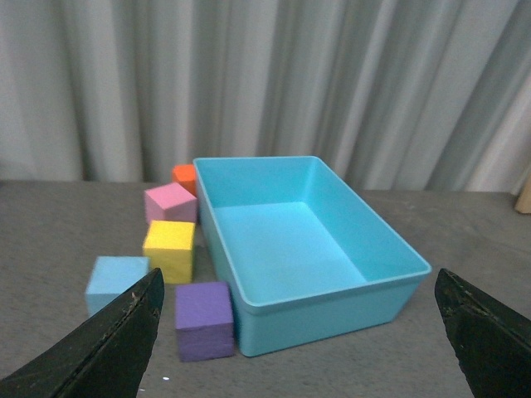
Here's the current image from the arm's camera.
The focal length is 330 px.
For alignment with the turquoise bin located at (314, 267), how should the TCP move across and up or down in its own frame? You'd move 66 mm right and 276 mm down.
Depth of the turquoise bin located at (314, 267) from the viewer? Close to 517 mm.
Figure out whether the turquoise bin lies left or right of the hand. For the turquoise bin, it's right.
